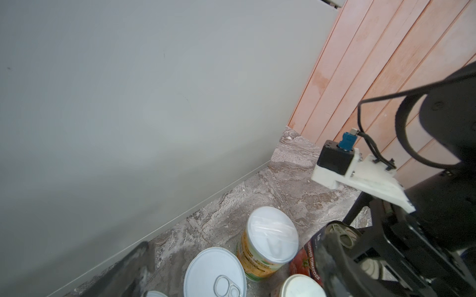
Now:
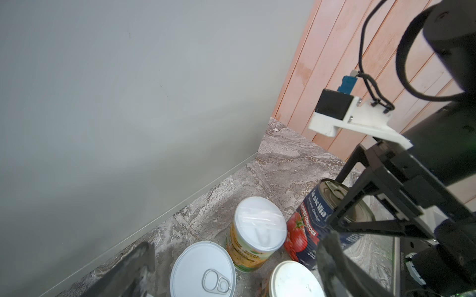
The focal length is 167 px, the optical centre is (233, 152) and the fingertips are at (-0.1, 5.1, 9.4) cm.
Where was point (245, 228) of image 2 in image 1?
[257, 238]
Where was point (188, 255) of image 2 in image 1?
[201, 259]
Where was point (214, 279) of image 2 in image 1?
[225, 285]
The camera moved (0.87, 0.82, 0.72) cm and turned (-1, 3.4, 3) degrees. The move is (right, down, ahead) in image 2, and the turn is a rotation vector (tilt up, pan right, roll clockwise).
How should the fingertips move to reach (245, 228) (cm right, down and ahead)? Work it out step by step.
Same point in image 1: (257, 238)
Lens distortion: small
Without the rotation = (257, 238) rotated by (1, -3.4, -3) degrees = (251, 233)
Disparity in x = 251 − 245 = 6 px, too small to triangulate
Depth by eye ≈ 22.1 cm
Right of the camera ≈ 1.7 cm
Down from the camera ≈ 9.4 cm
Offset = (right, down, depth) − fingertips = (1.7, 9.4, 22.1) − (-0.1, 5.1, 9.4) = (1.8, 4.3, 12.7) cm
If I closed now, would that point be between the fingertips? no
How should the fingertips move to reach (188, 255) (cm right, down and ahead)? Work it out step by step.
Same point in image 1: (201, 259)
Lens distortion: small
Without the rotation = (201, 259) rotated by (1, -3.4, -3) degrees = (197, 258)
Disparity in x = 197 − 188 = 9 px, too small to triangulate
Depth by eye ≈ 20.7 cm
Right of the camera ≈ -5.5 cm
Down from the camera ≈ 11.9 cm
Offset = (right, down, depth) − fingertips = (-5.5, 11.9, 20.7) − (-0.1, 5.1, 9.4) = (-5.4, 6.8, 11.3) cm
If I closed now, would that point be between the fingertips? no
